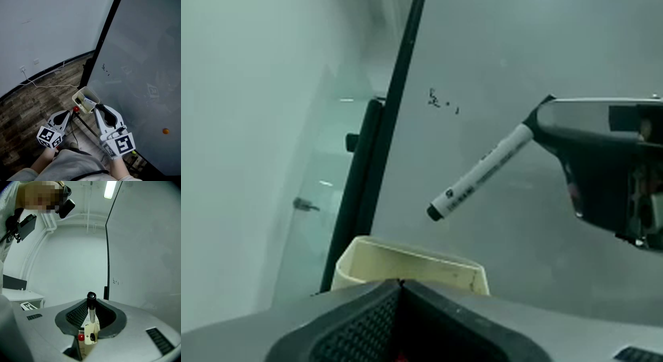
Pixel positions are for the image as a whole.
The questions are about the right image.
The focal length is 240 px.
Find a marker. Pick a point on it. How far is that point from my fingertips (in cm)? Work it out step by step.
Where the fingertips would meet: at (414, 275), depth ~ 11.0 cm
Marker: at (481, 175), depth ~ 18.9 cm
Forward = object depth - fingertip depth = 18.9 - 11.0 = 7.9 cm
Right of the fingertips ~ 6.0 cm
Down from the fingertips ~ -4.5 cm
Total distance = sqrt(forward**2 + right**2 + down**2) = sqrt(7.9**2 + 6.0**2 + (-4.5)**2) = 10.9 cm
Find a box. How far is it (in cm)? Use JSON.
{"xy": [424, 269], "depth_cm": 20.9}
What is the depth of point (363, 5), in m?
2.435
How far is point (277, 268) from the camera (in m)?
1.681
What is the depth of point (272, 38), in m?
1.331
